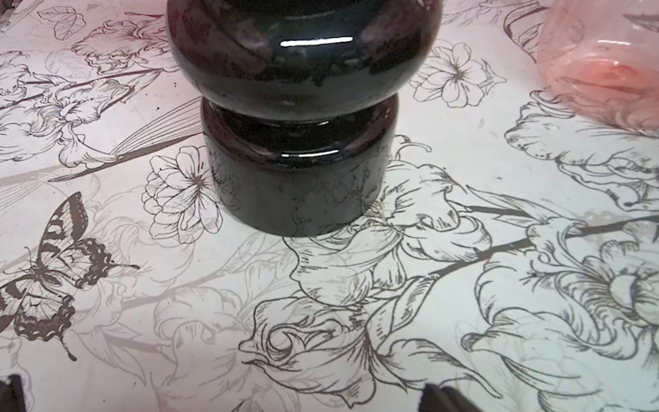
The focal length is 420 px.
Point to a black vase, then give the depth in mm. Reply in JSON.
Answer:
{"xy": [298, 61], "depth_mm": 136}

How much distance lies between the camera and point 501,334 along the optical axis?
0.19 m

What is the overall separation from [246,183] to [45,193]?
12.8 centimetres

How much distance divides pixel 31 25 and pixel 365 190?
33.8cm

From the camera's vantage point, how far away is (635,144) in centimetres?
25.7

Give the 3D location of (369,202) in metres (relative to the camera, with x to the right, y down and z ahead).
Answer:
(0.017, -0.002, 0.215)

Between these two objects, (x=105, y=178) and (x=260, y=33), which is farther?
(x=105, y=178)

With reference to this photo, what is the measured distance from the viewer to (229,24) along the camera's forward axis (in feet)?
0.44

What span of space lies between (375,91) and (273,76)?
37mm

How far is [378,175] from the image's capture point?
0.667 ft

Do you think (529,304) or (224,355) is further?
(529,304)

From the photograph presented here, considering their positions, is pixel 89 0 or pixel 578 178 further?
pixel 89 0

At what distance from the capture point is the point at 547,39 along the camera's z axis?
26.8 cm

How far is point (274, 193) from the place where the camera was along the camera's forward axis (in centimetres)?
18.5

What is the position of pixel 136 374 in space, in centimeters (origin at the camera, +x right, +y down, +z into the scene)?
(-8.0, 6.5, 16.4)

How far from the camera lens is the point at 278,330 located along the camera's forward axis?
0.595 feet

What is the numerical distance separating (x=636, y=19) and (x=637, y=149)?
0.198 ft

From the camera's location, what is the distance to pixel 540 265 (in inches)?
8.30
